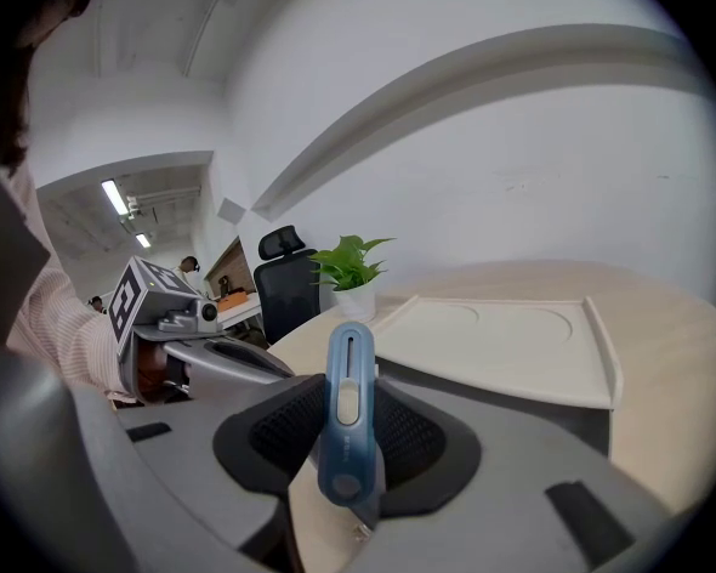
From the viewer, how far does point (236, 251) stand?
236.6 cm

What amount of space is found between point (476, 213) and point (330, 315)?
658mm

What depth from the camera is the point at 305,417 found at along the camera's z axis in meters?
0.08

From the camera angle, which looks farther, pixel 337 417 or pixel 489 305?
pixel 489 305

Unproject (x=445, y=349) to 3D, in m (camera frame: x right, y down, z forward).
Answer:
(0.091, 0.065, 0.175)

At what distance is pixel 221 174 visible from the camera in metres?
1.15

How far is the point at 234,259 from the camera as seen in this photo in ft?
8.19

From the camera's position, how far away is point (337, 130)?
69.6 centimetres

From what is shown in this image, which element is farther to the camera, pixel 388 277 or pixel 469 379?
pixel 388 277

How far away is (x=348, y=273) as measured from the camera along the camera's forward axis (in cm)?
41.1

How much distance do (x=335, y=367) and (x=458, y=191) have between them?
0.77 metres

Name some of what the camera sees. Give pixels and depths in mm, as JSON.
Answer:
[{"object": "knife", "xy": [350, 419], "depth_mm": 93}]

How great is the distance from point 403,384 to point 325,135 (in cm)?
100.0

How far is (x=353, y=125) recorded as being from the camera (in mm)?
685

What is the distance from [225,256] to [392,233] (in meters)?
3.14

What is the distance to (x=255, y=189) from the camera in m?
1.20

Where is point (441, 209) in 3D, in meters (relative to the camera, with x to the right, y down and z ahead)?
(0.340, -0.313, 0.681)

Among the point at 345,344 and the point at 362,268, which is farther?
the point at 362,268
